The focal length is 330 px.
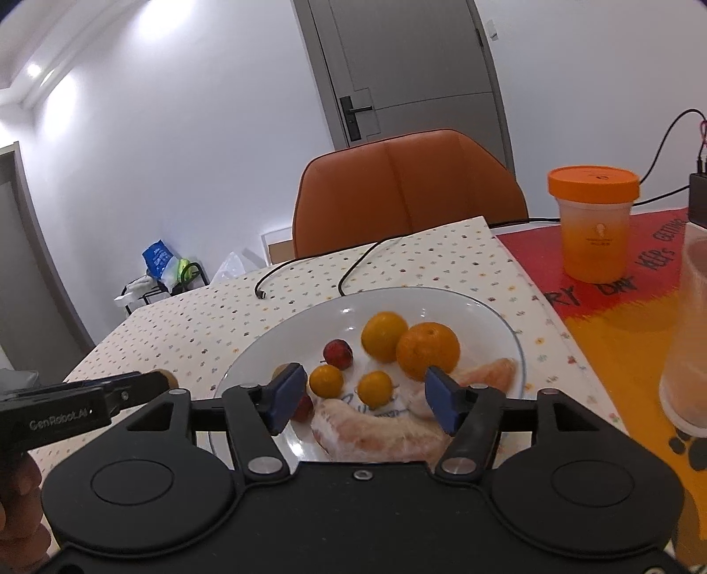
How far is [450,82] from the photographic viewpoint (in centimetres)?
134.4

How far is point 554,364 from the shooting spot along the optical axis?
0.198m

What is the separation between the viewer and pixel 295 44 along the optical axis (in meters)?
1.295

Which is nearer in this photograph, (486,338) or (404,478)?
(404,478)

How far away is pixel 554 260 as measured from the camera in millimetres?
341

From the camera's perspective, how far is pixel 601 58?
531 millimetres

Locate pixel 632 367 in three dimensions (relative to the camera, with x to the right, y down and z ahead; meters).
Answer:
(0.195, 0.054, 0.177)

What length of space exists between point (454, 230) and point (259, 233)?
4.937ft

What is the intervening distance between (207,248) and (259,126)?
0.786 meters

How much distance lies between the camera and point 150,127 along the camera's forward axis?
1488 millimetres

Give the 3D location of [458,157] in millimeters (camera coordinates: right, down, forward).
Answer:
(196, -284, 633)

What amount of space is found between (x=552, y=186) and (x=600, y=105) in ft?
2.444

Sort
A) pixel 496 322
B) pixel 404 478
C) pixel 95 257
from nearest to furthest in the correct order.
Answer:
1. pixel 404 478
2. pixel 496 322
3. pixel 95 257

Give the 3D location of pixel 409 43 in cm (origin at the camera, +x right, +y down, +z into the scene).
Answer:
(21.9, -121.9, 126.4)

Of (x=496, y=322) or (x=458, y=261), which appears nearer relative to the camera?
(x=496, y=322)

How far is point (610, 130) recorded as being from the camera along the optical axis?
0.647 meters

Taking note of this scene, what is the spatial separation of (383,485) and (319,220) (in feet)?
1.914

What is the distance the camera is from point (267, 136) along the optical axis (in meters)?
1.528

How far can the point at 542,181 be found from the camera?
123.4 cm

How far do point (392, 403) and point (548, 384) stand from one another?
0.349ft

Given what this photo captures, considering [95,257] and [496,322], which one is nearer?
[496,322]

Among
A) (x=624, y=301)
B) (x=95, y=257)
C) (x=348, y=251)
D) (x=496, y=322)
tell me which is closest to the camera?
(x=496, y=322)

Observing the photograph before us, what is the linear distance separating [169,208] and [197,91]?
0.729 metres
